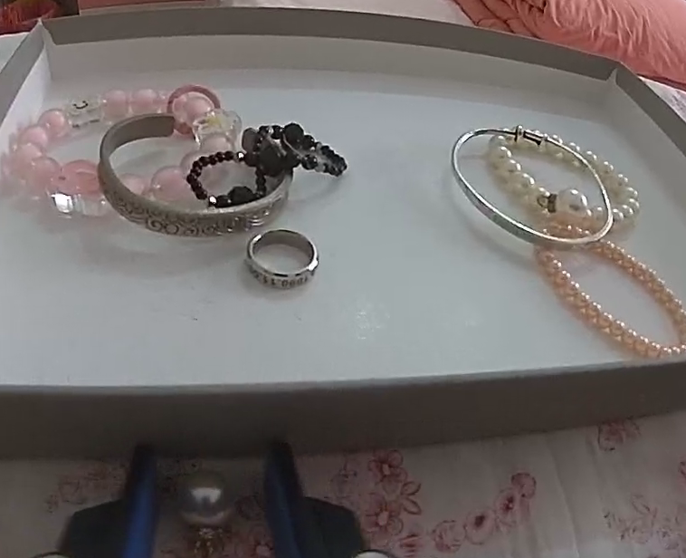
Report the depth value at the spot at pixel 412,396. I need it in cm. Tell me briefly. Measured from the camera, the spot at pixel 412,396 is 11.1 cm away.
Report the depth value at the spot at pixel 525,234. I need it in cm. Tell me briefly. Measured from the camera, the spot at pixel 525,234 is 19.1 cm away.
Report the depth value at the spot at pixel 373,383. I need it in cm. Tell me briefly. Measured from the camera, the spot at pixel 373,383 is 10.6 cm away.
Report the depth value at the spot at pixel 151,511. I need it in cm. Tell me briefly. Measured from the camera, the spot at pixel 151,511 is 9.3 cm away.
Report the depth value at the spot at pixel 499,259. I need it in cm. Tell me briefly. Measured from the camera, the spot at pixel 499,259 is 19.0 cm away.
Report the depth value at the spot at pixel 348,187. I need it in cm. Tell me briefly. Measured from the camera, the spot at pixel 348,187 is 20.3 cm away.
